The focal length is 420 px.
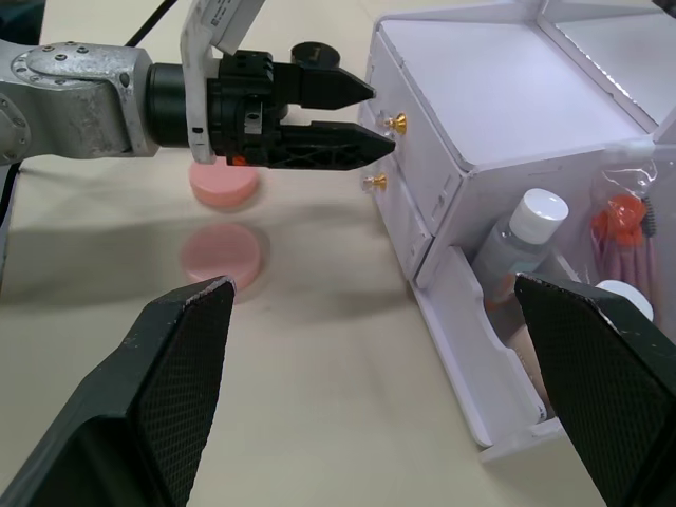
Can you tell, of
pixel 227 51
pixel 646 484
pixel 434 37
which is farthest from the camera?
pixel 434 37

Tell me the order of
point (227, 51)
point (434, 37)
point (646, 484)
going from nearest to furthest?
point (646, 484) → point (227, 51) → point (434, 37)

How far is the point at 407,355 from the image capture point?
0.899ft

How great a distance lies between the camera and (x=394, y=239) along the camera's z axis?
1.025 ft

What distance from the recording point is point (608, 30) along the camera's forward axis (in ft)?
0.954

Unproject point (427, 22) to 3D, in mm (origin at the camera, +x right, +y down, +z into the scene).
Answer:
(64, -164, 296)

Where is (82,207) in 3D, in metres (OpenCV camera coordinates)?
(-0.194, -0.033, 0.314)

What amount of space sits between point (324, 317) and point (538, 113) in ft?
0.595

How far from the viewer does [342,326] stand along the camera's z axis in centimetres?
28.0

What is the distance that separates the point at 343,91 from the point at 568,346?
235mm

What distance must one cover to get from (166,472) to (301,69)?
24.5 cm

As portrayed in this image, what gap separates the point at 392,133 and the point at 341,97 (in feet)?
0.138

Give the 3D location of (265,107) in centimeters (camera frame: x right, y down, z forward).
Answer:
(-3.9, -7.8, 22.6)

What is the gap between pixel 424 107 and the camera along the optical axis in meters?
0.240

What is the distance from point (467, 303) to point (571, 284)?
156 mm

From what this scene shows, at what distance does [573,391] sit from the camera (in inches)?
3.10

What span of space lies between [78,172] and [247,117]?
0.197 metres

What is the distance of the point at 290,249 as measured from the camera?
0.314m

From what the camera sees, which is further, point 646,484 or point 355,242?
point 355,242

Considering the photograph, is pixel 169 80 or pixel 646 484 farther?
pixel 169 80

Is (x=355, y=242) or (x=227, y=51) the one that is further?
(x=355, y=242)

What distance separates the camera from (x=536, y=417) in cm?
19.6

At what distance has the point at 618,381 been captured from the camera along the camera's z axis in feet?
0.218
